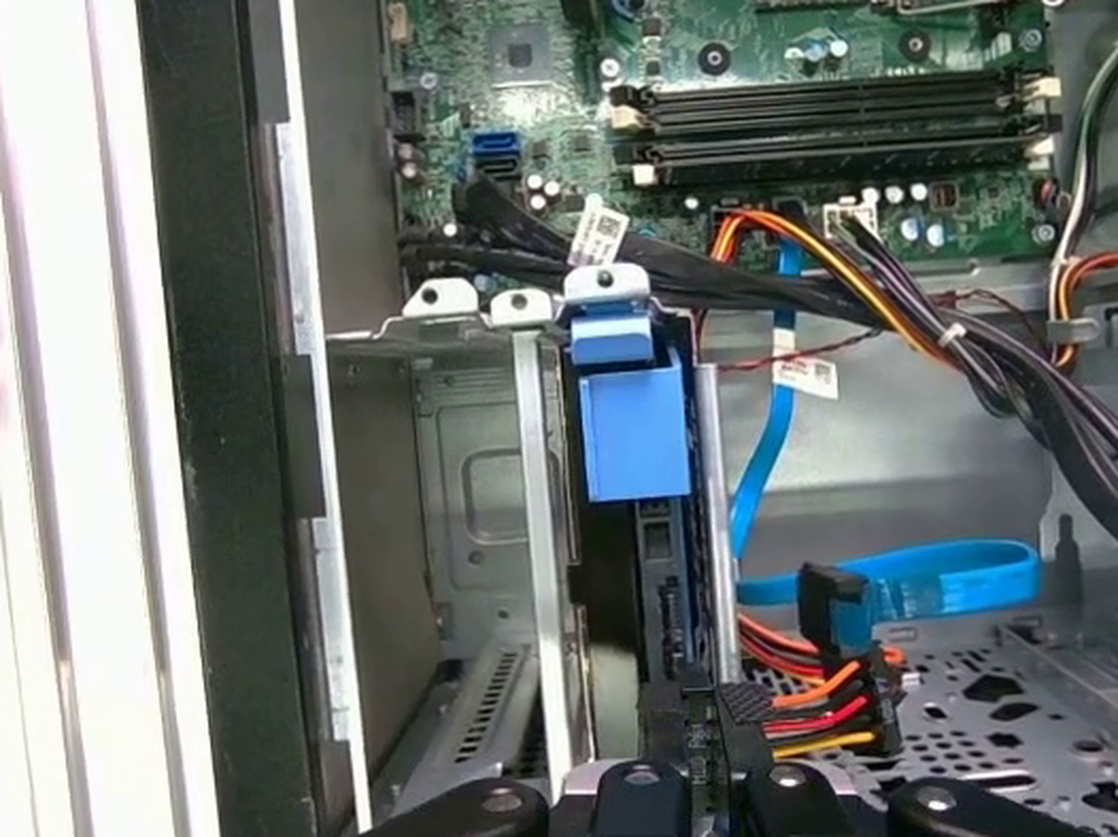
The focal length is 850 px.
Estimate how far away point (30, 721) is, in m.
0.34
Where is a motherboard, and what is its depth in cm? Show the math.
Position in the image: (676, 49)
Edges: (387, 70), (1046, 70)
Size in pixels = 1046 − 387 = 659 px
Physical size ≈ 24.2 cm
Distance from the camera = focal length × physical size ÷ size in pixels = 850 × 24.2 ÷ 659 = 31.2 cm
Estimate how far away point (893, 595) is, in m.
0.19
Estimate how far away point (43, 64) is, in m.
0.33
